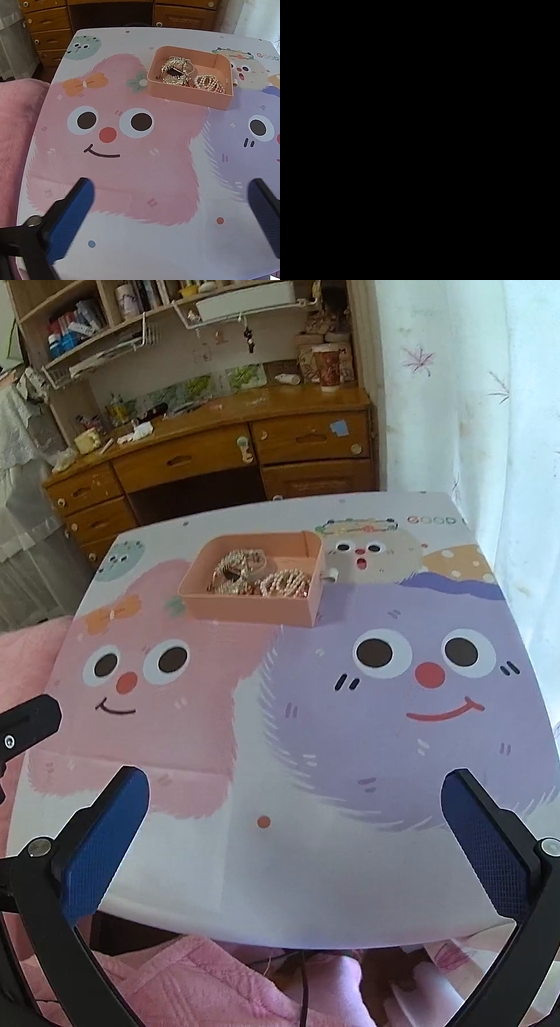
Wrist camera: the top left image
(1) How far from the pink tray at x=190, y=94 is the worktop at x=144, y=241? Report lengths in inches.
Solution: 11.3 in.
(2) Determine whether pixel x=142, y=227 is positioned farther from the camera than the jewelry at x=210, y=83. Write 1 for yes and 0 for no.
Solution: 0
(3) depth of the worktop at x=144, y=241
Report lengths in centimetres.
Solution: 29.0 cm.
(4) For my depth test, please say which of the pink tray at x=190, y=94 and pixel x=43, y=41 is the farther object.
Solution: Pixel x=43, y=41.
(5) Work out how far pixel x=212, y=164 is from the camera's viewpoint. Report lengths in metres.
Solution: 0.342 m.
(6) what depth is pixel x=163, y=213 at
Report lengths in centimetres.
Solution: 30.9 cm.
